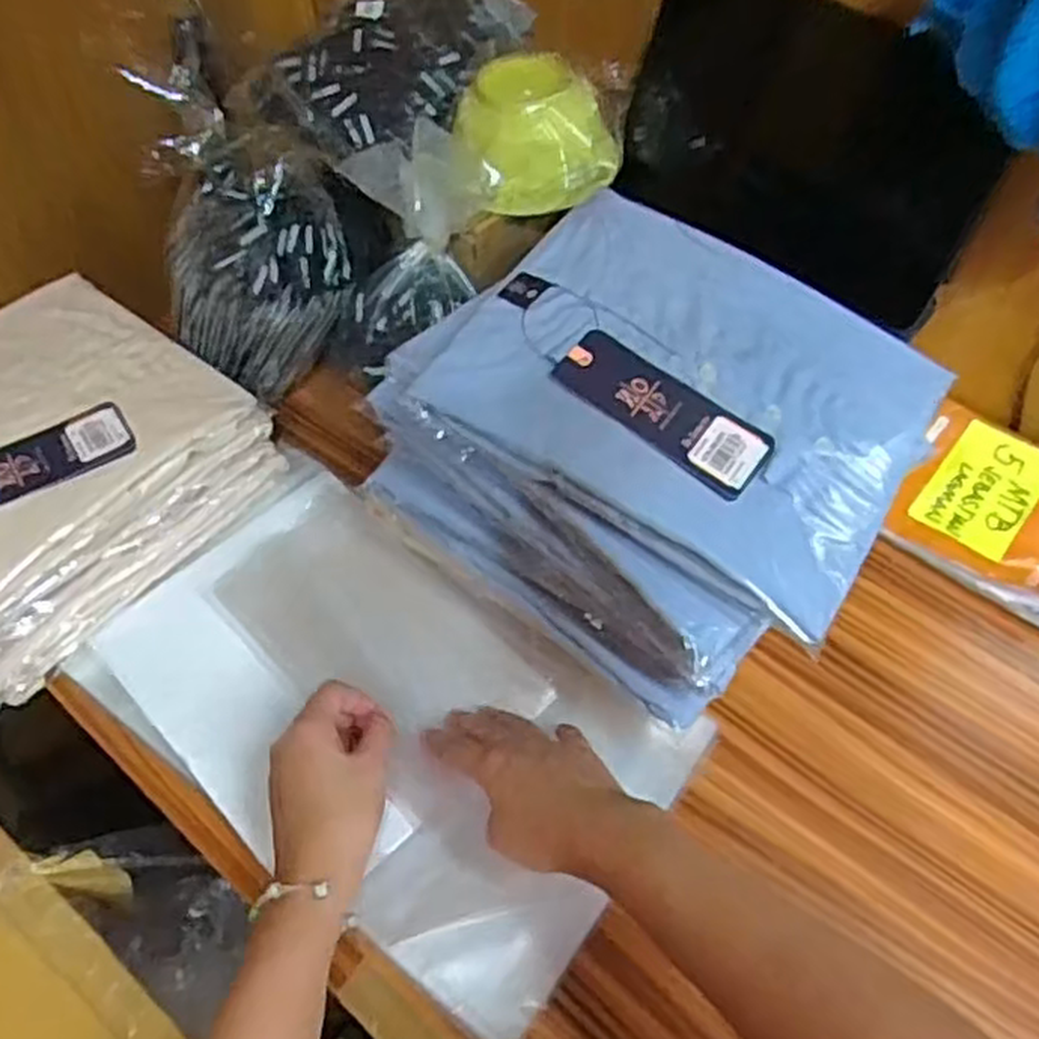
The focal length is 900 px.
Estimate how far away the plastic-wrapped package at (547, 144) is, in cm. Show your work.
Edges: (504, 56), (567, 210)
Actual span ~ 12.0 cm
Span in the image = sqrt((567 - 504)**2 + (210 - 56)**2) = 166 px
Depth = focal length * actual span / span in the image = 900 * 12.0 / 166 = 65.1 cm
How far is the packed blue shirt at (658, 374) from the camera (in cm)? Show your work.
Edges: (395, 352), (838, 614)
Actual span ~ 29.2 cm
Span in the image = sqrt((838 - 395)**2 + (614 - 352)**2) = 515 px
Depth = focal length * actual span / span in the image = 900 * 29.2 / 515 = 51.0 cm
